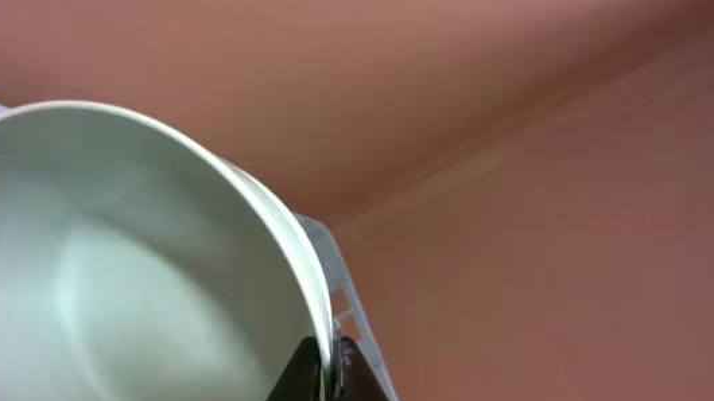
**Question:** I'm trying to figure out how much farther back the point at <259, 96> is than the point at <119, 248>. Any idea? (Unit: m) Return JSON.
**Answer:** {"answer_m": 0.156}

**Question:** How much deeper does the point at <621, 201> sit in the image than the point at <167, 195>? (Unit: m) Return JSON.
**Answer:** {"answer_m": 0.393}

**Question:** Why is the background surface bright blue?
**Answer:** The background surface is not blue, it is a brownish orange.

**Question:** From the camera, how far is the point at <513, 351>? (Unit: m) Return JSON.
**Answer:** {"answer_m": 0.523}

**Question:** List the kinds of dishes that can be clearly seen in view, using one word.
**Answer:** Bowl

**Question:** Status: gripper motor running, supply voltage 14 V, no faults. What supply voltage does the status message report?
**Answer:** 14 V

**Question:** How far from the camera would you say the pale green bowl @ <88, 279> is? (Unit: m) Return JSON.
**Answer:** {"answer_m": 0.136}

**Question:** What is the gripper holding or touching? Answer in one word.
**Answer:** Bowl

